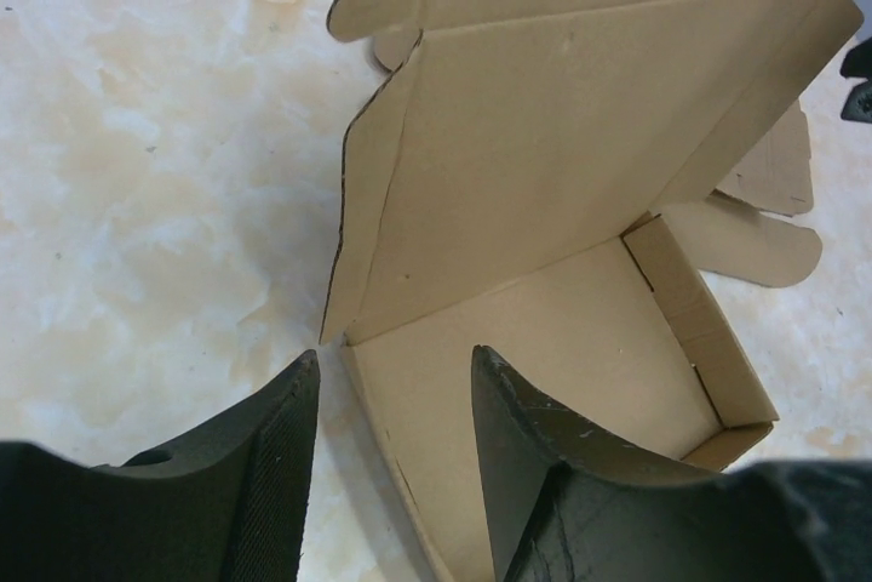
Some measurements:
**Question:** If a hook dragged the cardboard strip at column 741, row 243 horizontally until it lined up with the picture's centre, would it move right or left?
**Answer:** left

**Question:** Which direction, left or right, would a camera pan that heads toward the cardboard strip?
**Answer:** right

